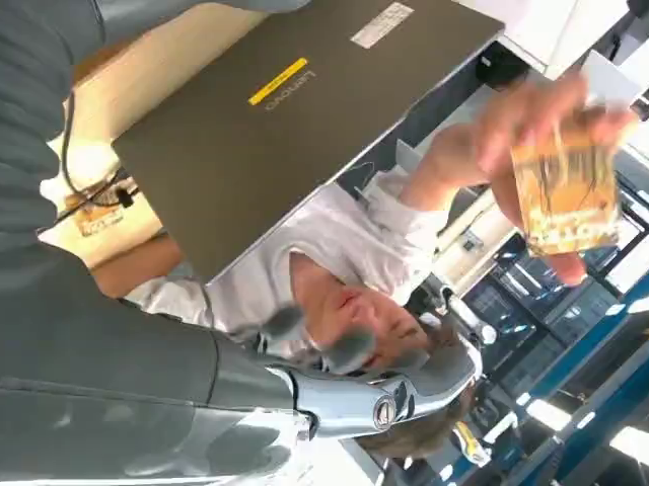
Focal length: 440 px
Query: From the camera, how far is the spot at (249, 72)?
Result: Roughly 48.0 cm
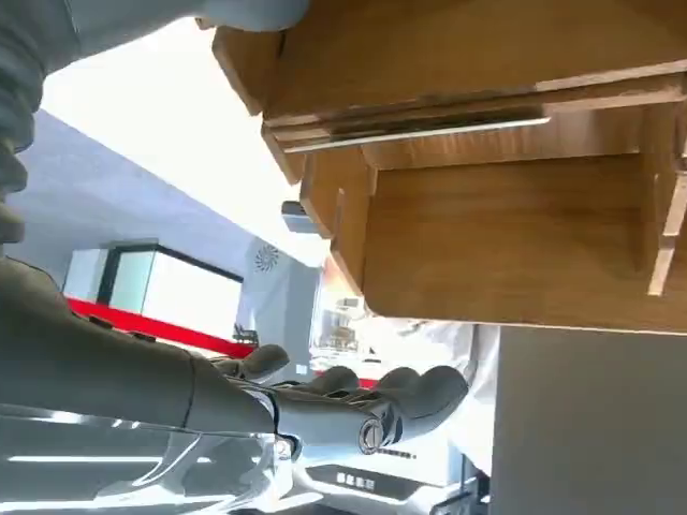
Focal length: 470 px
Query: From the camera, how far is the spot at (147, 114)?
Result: Roughly 32.8 cm
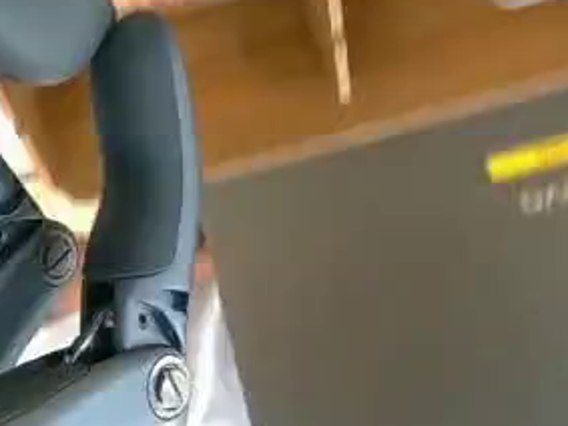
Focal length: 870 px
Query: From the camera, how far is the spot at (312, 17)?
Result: Roughly 29.0 cm
